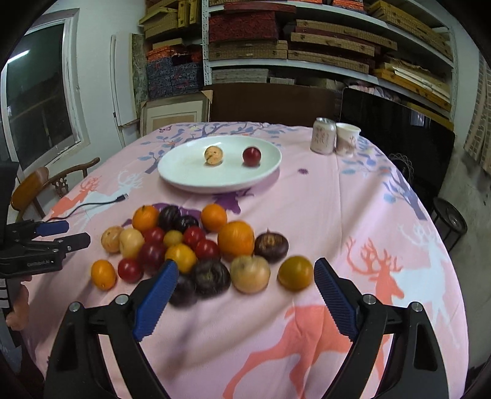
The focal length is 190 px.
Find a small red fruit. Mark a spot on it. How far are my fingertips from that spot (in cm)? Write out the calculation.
Where the fingertips would meet: at (248, 262), depth: about 12.9 cm
Small red fruit: at (207, 249), depth: about 20.5 cm
Forward = object depth - fingertip depth = 20.5 - 12.9 = 7.6 cm
Right of the fingertips: about -4.5 cm
Down from the fingertips: about 0.8 cm
Distance = sqrt(forward^2 + right^2 + down^2) = sqrt(7.6^2 + (-4.5)^2 + 0.8^2) = 8.9 cm
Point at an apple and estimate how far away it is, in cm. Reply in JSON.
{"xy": [132, 240], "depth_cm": 20.2}
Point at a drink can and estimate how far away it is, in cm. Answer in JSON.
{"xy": [322, 143], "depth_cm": 44.7}
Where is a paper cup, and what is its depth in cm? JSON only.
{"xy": [346, 133], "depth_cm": 41.5}
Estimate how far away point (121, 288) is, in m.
0.182
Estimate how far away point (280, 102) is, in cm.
105.8
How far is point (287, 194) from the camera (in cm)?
32.4
